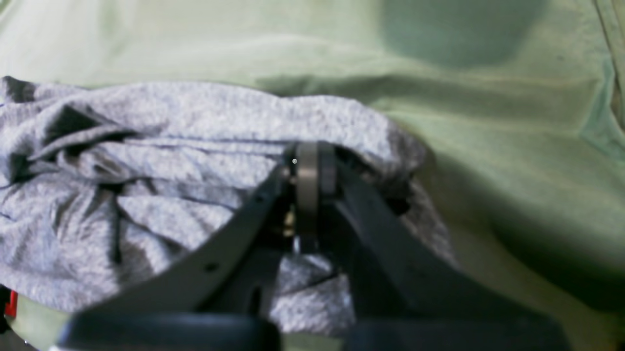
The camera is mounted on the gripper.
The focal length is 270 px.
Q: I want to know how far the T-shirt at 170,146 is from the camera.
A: 15.1 cm
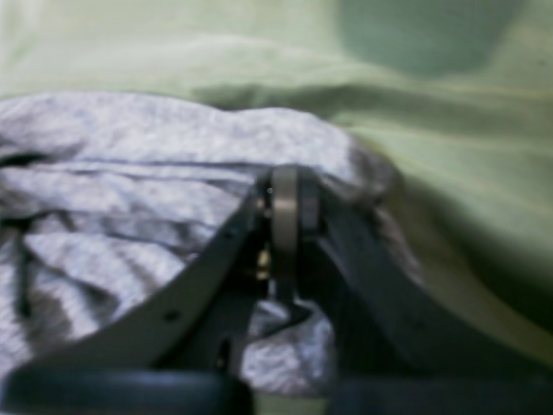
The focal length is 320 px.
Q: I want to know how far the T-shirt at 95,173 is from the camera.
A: 16.2 cm
